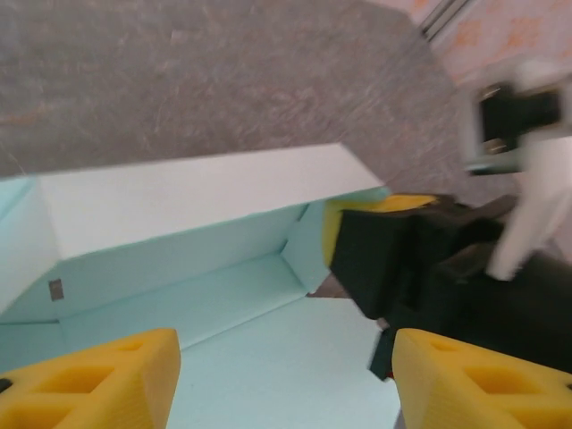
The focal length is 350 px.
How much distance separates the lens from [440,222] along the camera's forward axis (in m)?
0.14

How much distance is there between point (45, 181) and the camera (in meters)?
0.11

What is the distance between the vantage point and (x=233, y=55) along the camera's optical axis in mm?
349

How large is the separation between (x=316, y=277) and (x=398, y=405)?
0.350 ft

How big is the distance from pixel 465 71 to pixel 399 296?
64.2 cm

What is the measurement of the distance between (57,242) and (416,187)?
1.203 feet

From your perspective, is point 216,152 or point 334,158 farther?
point 216,152

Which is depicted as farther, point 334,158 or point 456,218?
point 334,158

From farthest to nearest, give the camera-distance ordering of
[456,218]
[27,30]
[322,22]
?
[322,22], [27,30], [456,218]

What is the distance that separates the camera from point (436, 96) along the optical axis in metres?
0.53

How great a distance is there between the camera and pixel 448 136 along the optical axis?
48.7cm

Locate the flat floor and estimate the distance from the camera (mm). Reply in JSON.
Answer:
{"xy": [268, 349], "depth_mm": 219}

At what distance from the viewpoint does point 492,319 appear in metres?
0.13

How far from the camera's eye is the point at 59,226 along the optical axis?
4.03 inches

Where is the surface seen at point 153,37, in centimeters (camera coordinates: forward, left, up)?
(31.0, 11.4, 15.8)

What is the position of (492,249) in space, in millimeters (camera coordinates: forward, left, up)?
(132, -80, -13)

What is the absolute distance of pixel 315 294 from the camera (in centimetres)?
25.8

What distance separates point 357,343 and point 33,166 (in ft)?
0.80
